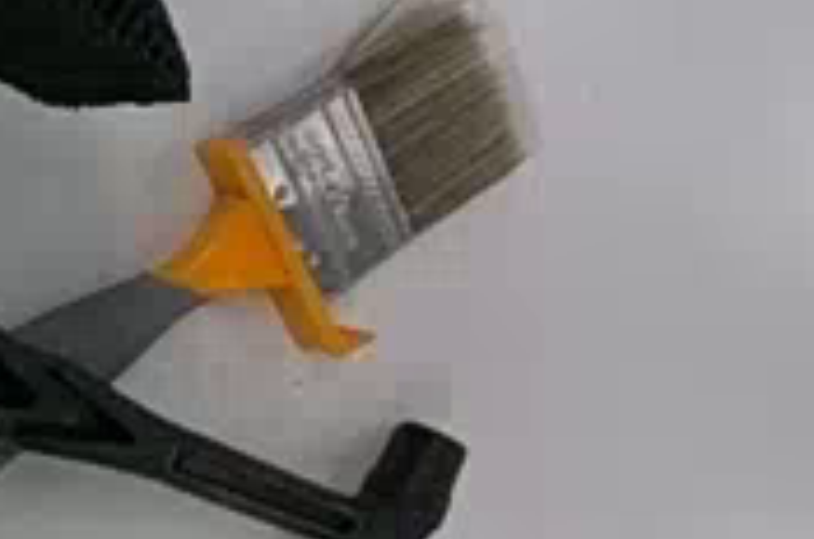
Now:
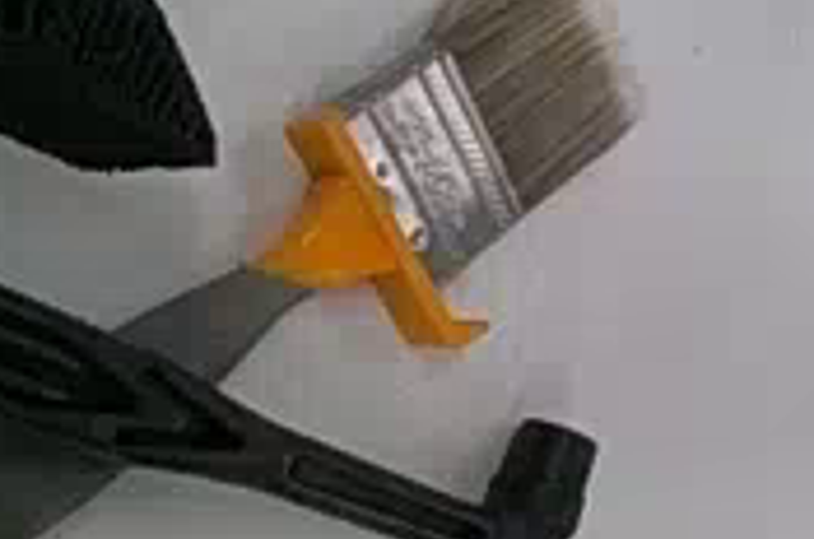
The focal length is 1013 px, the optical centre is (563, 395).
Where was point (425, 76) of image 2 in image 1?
[329, 110]
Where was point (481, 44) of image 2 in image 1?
[381, 83]
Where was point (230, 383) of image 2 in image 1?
[125, 379]
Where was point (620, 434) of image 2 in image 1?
[492, 437]
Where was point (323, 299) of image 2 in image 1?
[219, 306]
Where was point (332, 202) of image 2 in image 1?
[232, 220]
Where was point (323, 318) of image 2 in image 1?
[219, 321]
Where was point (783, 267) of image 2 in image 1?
[663, 291]
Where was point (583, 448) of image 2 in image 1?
[453, 452]
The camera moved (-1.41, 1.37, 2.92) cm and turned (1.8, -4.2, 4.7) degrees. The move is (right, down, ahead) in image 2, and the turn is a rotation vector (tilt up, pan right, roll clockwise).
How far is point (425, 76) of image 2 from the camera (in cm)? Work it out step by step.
Match in image 1: (329, 110)
Lens distortion: small
Without the rotation = (329, 110) rotated by (-1.8, 4.2, -4.7) degrees = (387, 165)
Shift in y = 165 - 76 = 89 px
Pixels from centre = 165 - 395 = -230 px
Depth = (focal length * move down - pixels from centre * move ahead) / shift = (1013 * 1.37 - (-230) * 2.92) / 89 = (1387.81 - (-671.6)) / 89 = 2059.41 / 89 = 23.1 cm
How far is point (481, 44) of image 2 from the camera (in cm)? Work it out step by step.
Match in image 1: (381, 83)
Lens distortion: small
Without the rotation = (381, 83) rotated by (-1.8, 4.2, -4.7) degrees = (435, 133)
Shift in y = 133 - 44 = 89 px
Pixels from centre = 133 - 395 = -262 px
Depth = (focal length * move down - pixels from centre * move ahead) / shift = (1013 * 1.37 - (-262) * 2.92) / 89 = (1387.81 - (-765.04)) / 89 = 2152.85 / 89 = 24.2 cm
